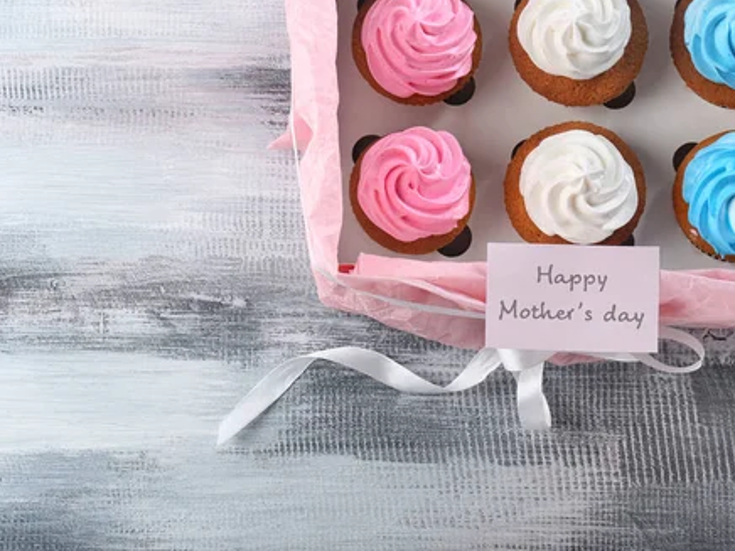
The white frosted cupcake at [575, 187] — depth (millimetres)? Just the number. Answer: 722
What's the biggest dimension of the white ribbon at [420, 385] (millimetres)? Just the number. Answer: 252
The white gift tag at [574, 297] — how long is it (millimetres)? Just the number. Answer: 79
Guess how far the cupcake at [579, 39] is from the lens. (in millimetres) Just the number. Answer: 734
I'd like the distance from the camera to the pink frosted cupcake at [417, 42]. (in millimetres) Just the number. Answer: 740
Looking at the white frosted cupcake at [575, 187], how wide is it (millimetres)? Just the number. Answer: 68
